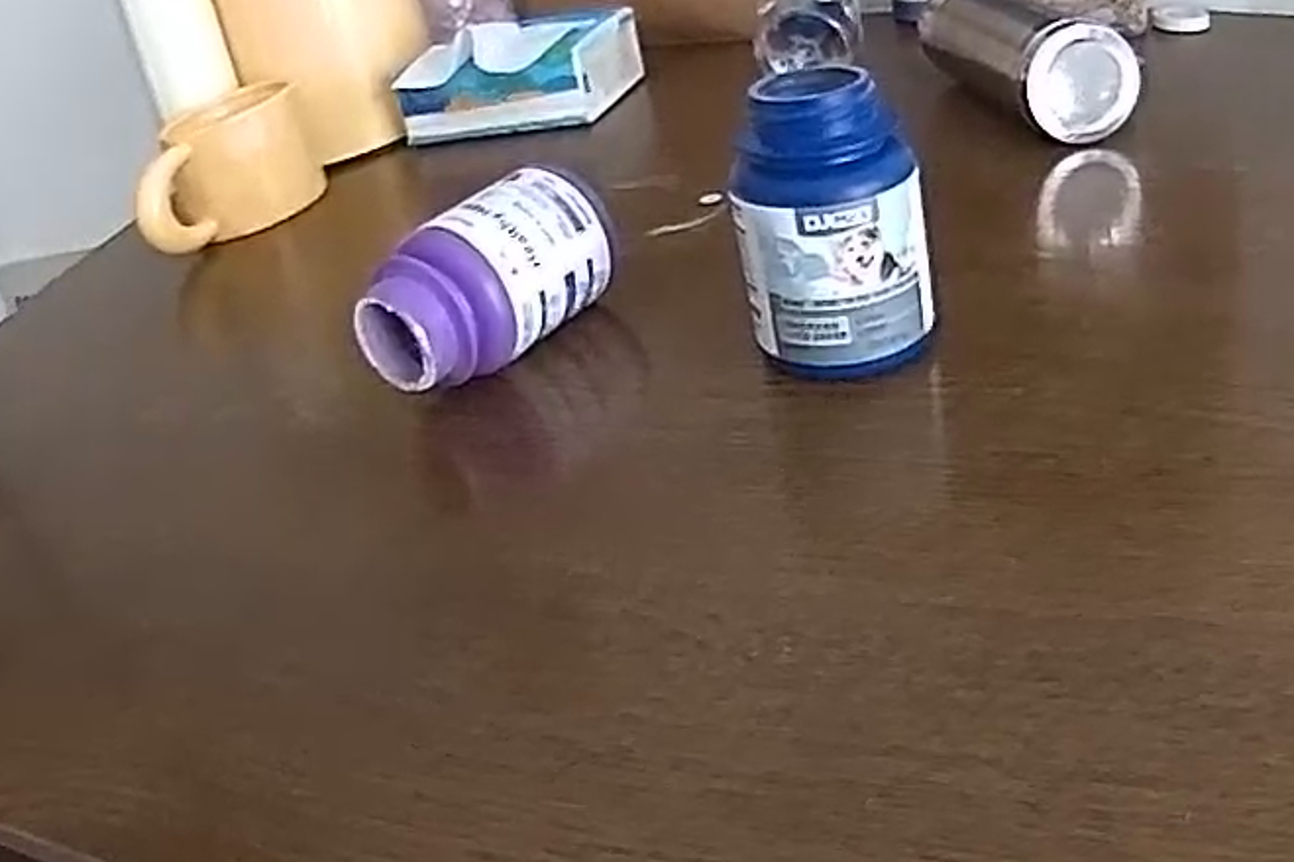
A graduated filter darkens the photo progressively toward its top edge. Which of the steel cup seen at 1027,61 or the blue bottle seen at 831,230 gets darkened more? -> the steel cup
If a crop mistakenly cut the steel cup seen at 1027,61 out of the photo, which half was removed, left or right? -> right
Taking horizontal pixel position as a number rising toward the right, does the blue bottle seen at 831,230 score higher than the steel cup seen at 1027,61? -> no
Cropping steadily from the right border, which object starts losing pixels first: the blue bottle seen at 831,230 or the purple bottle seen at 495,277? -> the blue bottle
